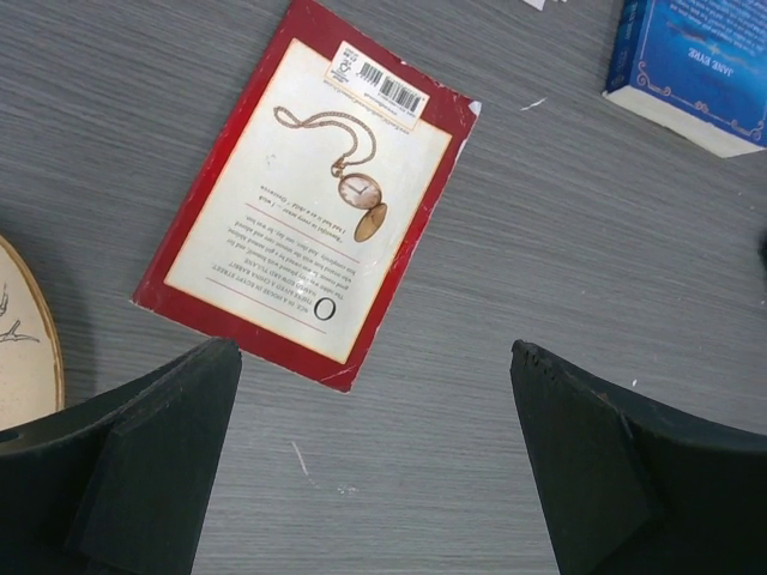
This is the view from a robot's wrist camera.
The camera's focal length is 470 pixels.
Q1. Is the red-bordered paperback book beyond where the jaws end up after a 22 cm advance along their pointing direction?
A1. no

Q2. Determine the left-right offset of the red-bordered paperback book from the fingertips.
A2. 3.6 cm to the left

